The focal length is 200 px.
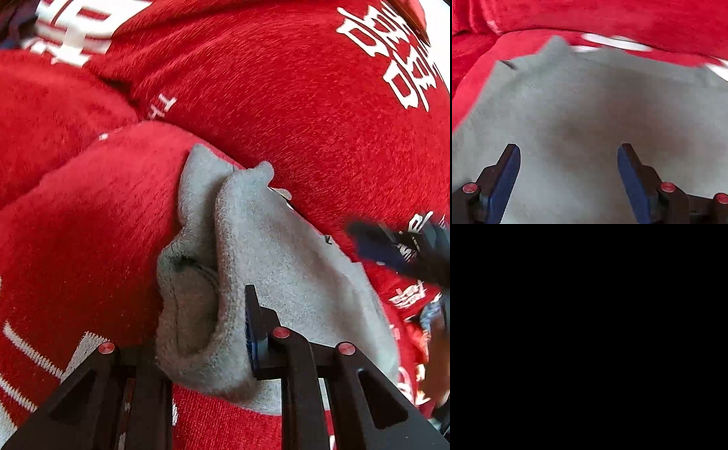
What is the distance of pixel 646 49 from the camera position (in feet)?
0.890

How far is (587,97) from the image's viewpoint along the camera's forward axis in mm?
229

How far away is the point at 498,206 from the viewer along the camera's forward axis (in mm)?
74

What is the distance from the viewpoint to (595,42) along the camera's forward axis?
290 mm

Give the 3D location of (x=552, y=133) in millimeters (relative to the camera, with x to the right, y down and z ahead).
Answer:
(-40, 23, 211)

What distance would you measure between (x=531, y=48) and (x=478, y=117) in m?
0.144

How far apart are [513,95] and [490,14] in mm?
176

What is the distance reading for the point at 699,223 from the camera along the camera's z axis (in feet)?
0.229

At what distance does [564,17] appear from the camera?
0.835ft

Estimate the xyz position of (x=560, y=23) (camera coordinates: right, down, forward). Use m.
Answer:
(-0.042, -0.129, 0.273)

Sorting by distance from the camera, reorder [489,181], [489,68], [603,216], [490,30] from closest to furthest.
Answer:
[489,181] < [603,216] < [489,68] < [490,30]

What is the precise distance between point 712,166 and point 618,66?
0.165m

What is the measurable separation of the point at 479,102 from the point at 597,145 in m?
0.157

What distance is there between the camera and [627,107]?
0.219 metres

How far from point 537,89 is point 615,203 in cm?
15.9

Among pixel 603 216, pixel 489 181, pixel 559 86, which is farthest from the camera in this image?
pixel 559 86

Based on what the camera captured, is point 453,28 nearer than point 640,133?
No

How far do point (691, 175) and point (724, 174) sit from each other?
0.129 ft

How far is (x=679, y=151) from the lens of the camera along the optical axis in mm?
189

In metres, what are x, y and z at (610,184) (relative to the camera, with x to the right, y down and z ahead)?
(0.020, 0.068, 0.179)

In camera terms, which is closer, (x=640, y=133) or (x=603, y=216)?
(x=603, y=216)

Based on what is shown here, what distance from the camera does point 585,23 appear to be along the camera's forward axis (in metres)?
0.259
